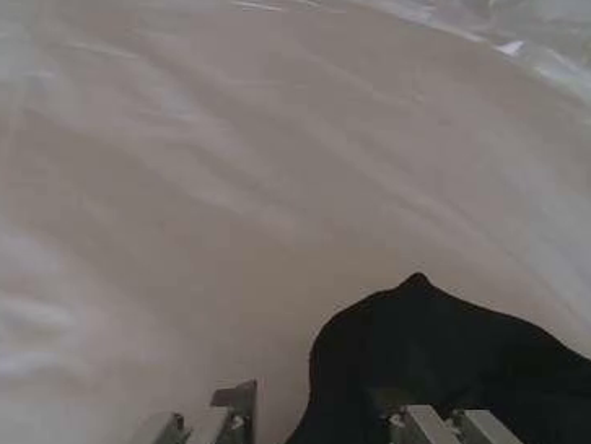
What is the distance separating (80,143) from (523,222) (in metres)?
0.288

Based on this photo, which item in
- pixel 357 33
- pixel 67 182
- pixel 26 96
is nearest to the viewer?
pixel 67 182

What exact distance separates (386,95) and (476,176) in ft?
0.493

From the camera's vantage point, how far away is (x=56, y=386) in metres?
0.203

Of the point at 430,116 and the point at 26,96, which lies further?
the point at 430,116

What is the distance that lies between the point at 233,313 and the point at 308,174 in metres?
0.161

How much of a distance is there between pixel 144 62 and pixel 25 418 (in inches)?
14.51

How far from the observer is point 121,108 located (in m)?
0.416

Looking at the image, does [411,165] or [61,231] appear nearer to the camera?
[61,231]

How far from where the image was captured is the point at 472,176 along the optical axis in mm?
483

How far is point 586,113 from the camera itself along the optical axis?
2.276ft

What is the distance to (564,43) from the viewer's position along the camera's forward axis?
102.7cm

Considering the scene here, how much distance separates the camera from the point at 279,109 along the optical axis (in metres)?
0.496

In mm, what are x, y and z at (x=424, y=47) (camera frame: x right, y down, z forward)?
(156, -211, 798)

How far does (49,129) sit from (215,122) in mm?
117

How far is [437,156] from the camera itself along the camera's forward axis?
1.631ft

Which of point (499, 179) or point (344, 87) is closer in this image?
point (499, 179)

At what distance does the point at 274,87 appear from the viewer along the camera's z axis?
1.762 feet

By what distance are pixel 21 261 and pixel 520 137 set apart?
463 mm

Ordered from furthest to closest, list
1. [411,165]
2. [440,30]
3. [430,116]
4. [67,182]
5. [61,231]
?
[440,30], [430,116], [411,165], [67,182], [61,231]

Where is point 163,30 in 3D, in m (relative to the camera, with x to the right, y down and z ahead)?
(-0.121, -0.176, 0.593)

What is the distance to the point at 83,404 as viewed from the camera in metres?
0.201

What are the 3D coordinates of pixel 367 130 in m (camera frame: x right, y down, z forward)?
(0.055, -0.070, 0.507)
